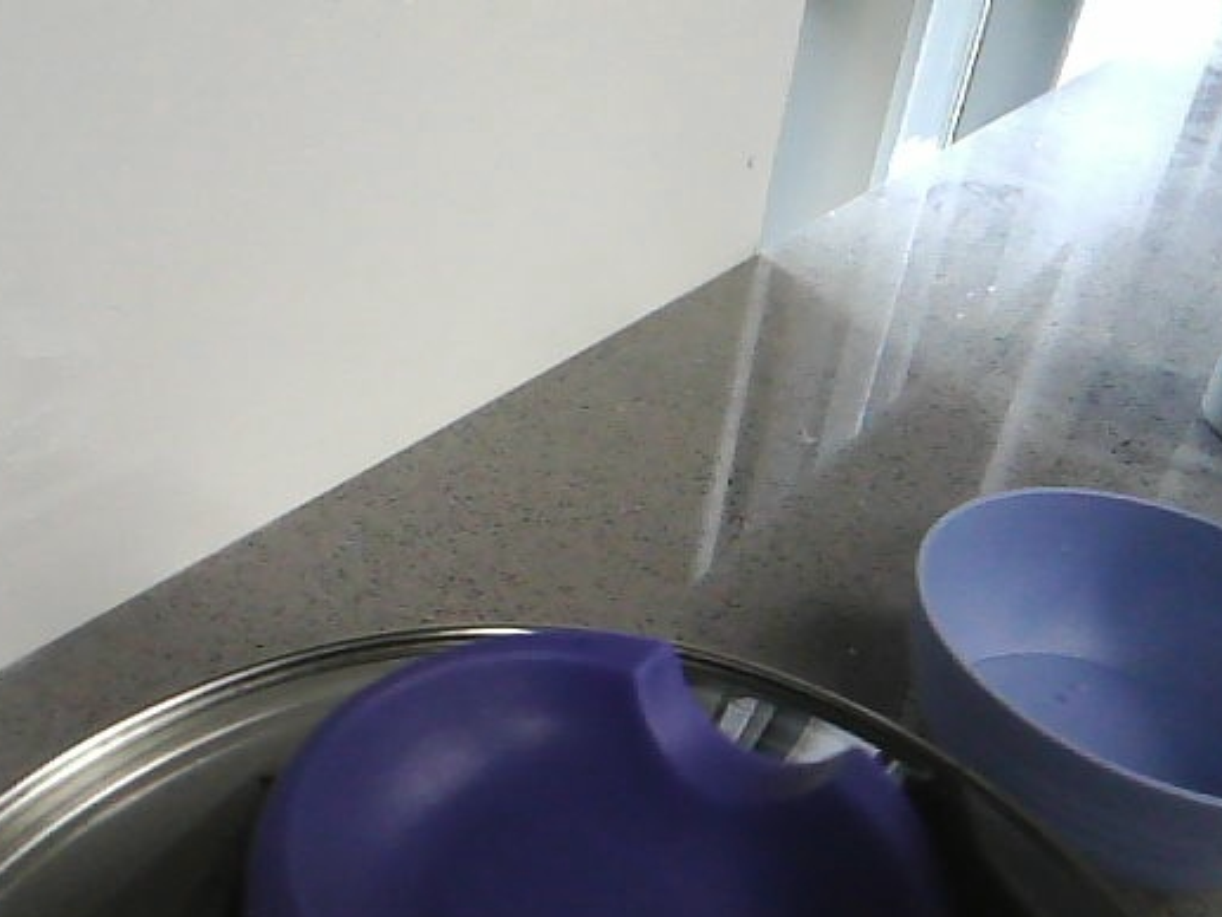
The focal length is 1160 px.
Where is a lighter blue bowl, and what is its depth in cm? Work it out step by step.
Position in the image: (1152, 674)
Edges: (1138, 499), (1138, 880)
Span in pixels = 880 - 499 = 381 px
Physical span ≈ 12.9 cm
Distance = focal length · physical span / span in pixels = 1160 · 12.9 / 381 = 39.3 cm
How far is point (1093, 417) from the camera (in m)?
0.61
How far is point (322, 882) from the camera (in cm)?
8.9
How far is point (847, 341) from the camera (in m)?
0.65
